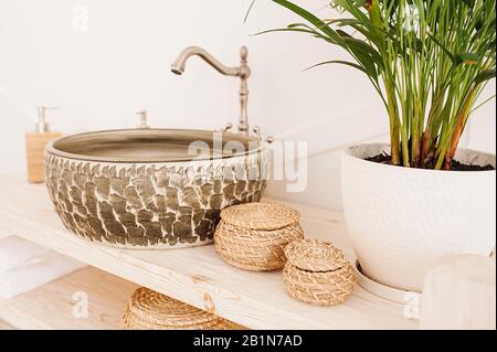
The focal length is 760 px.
To pick up the brushed metal faucet @ <223, 71>, how wide is it across? A rough figure will do.
Answer: 20 centimetres
Which one is physically bigger: the wooden soap dispenser @ <39, 146>, or the textured ceramic bowl sink @ <151, 184>?
Answer: the textured ceramic bowl sink
Range to the round woven basket @ <168, 315>? A rough figure will do.
Answer: 130 centimetres
how wide the wooden soap dispenser @ <39, 146> is? A rough figure will do.
Answer: 8 centimetres
I'd like the distance from the camera to the brushed metal faucet @ <223, 71>. A rough figure will do.
Answer: 158 centimetres
